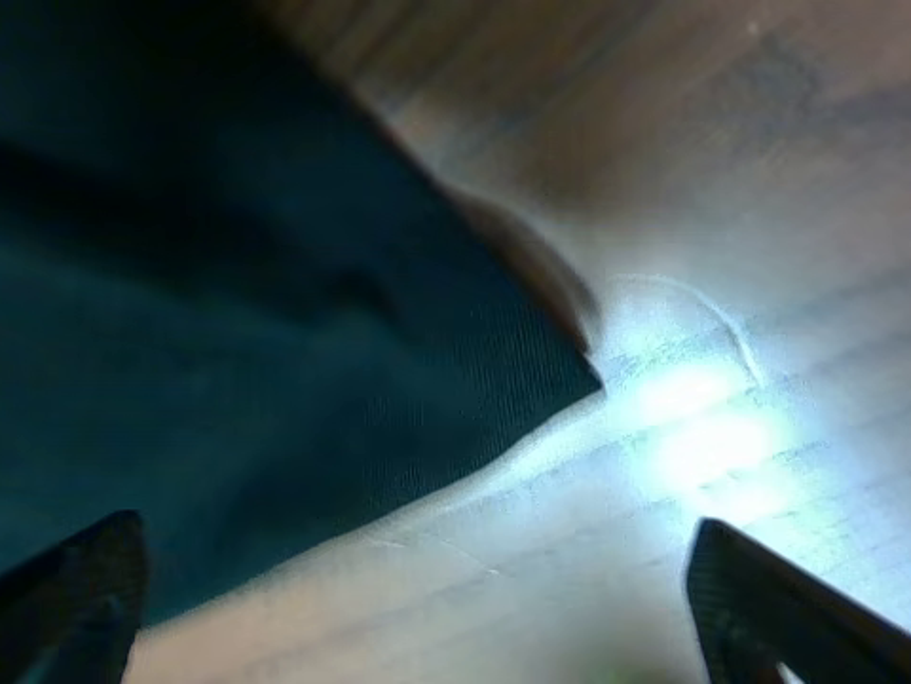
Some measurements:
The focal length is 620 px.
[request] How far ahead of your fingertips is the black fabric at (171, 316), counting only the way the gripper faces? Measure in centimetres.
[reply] About 5.4 cm.
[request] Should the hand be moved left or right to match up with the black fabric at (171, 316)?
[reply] Left.
